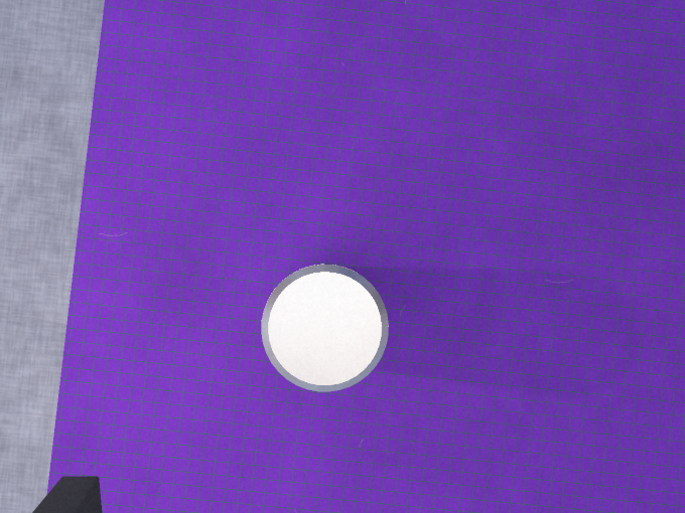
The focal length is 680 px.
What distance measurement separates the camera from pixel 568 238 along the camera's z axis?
47.6cm

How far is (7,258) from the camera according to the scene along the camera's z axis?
1.061 meters

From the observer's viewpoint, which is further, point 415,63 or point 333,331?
point 415,63

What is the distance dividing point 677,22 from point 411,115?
0.201 m

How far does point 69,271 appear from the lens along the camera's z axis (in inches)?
41.85

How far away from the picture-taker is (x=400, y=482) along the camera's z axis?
469mm

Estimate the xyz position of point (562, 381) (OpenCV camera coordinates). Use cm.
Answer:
(15.3, 8.7, 47.4)

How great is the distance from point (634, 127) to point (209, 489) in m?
0.389

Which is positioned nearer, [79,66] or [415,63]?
[415,63]

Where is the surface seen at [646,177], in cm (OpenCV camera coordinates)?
(21.4, -5.6, 47.8)

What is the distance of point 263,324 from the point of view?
35.1 cm

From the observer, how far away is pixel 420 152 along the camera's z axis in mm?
475

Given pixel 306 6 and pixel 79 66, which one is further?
pixel 79 66

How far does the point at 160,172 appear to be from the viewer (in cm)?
47.0

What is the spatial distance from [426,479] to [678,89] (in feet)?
1.073

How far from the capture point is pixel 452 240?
1.555ft

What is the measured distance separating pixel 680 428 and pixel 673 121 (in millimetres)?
216
